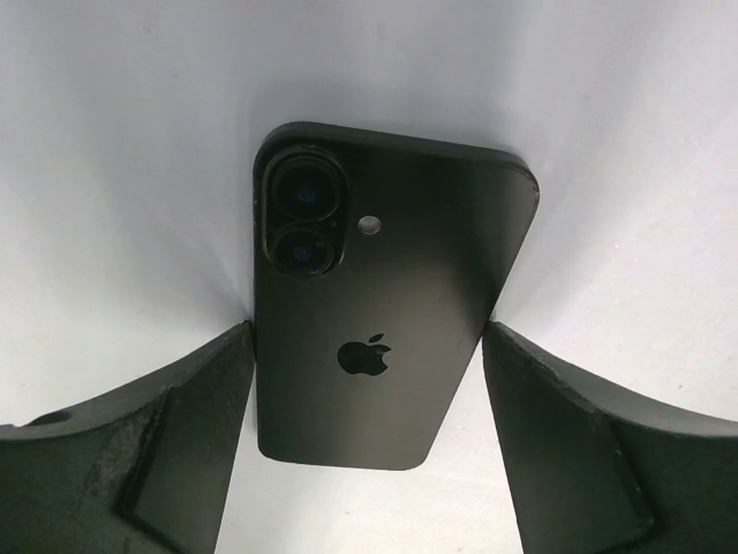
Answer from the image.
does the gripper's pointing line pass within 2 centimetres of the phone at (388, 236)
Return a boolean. False
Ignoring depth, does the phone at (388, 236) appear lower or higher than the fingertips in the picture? Higher
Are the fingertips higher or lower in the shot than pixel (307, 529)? Higher
